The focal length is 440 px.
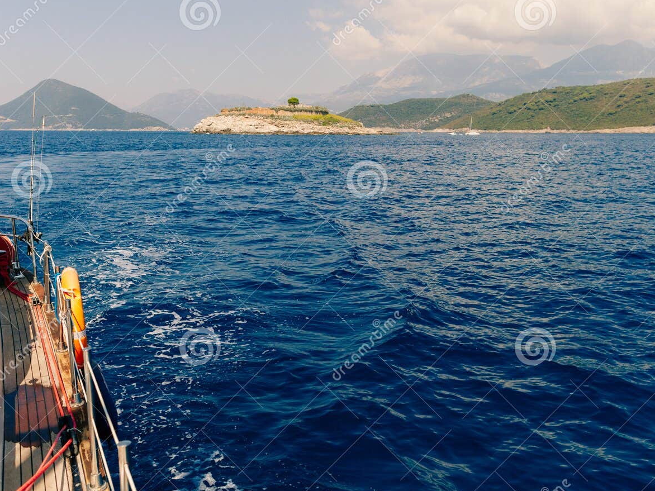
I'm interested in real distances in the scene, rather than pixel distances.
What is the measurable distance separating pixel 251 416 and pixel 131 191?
33635mm

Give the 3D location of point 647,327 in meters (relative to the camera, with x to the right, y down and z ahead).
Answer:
(10.02, 2.62, 14.96)

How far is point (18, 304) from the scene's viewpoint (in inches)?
377

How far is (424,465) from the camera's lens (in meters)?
8.33

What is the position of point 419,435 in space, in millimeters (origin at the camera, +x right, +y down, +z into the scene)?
(1892, 3941, 9179)

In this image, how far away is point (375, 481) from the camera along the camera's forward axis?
7.81 m

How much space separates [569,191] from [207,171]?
3989cm

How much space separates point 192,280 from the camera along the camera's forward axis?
55.8 feet

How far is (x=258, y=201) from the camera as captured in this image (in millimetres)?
35199

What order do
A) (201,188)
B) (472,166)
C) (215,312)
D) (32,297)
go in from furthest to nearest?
(472,166) > (201,188) > (215,312) > (32,297)

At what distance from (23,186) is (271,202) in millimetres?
24005

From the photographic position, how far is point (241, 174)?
54.9 m

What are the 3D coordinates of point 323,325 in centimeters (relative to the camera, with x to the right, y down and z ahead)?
(-15, 253, 1394)

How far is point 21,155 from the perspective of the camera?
68147 mm

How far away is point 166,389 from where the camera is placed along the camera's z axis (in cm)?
999

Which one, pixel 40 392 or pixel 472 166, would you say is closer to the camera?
pixel 40 392

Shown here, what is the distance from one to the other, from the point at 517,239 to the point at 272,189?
23.4 metres

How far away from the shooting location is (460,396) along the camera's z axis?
34.8 ft

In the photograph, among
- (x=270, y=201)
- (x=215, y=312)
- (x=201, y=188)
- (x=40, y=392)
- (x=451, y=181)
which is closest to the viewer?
(x=40, y=392)

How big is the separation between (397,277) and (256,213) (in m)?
14.6

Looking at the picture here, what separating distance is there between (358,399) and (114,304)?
9.21m

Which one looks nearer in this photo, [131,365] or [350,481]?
[350,481]

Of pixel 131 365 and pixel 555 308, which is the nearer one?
pixel 131 365
